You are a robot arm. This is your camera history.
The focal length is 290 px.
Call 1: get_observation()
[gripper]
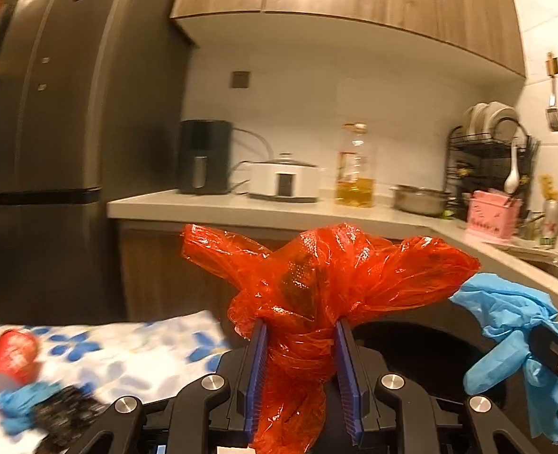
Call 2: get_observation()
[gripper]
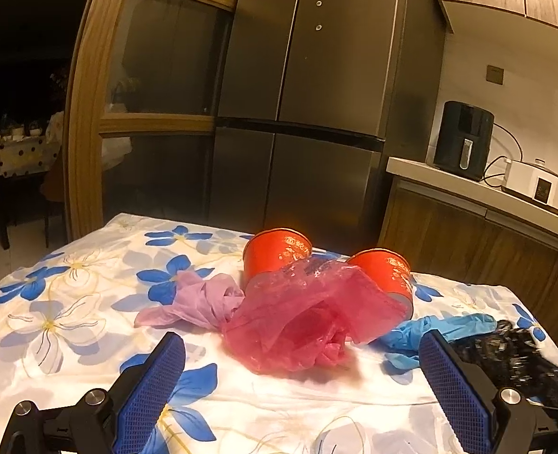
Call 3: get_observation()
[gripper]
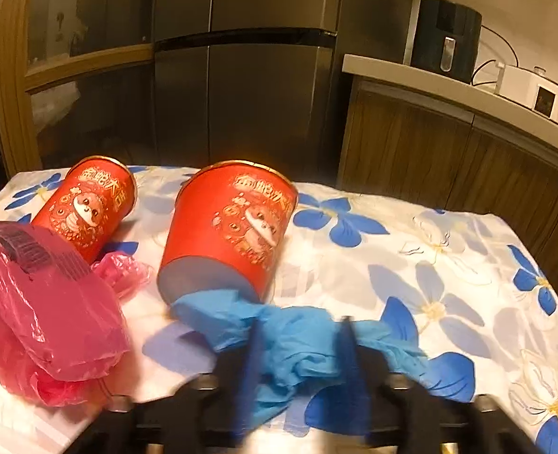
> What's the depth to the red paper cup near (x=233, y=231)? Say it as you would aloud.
thirteen centimetres
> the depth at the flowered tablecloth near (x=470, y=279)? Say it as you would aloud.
twenty-one centimetres
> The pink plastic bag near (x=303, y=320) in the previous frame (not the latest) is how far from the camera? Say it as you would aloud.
nineteen centimetres
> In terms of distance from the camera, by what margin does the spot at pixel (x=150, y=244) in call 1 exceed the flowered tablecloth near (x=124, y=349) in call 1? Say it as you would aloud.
forty-six centimetres
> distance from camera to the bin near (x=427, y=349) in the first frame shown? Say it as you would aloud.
thirty-five centimetres
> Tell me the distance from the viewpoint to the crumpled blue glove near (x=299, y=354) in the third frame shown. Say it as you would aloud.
ten centimetres
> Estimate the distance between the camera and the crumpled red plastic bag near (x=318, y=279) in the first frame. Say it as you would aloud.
eleven centimetres
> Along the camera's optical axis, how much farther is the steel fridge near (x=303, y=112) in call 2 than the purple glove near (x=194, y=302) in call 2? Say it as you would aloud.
sixty-four centimetres
